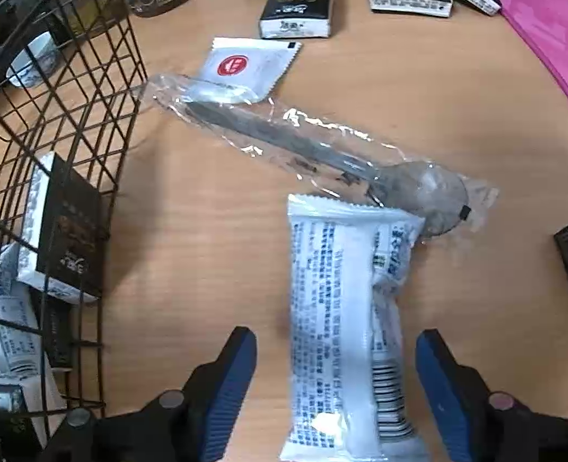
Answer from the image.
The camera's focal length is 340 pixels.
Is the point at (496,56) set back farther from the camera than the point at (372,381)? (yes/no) Yes.
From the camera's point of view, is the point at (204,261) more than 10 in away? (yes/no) No.
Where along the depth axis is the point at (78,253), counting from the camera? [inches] 5.7
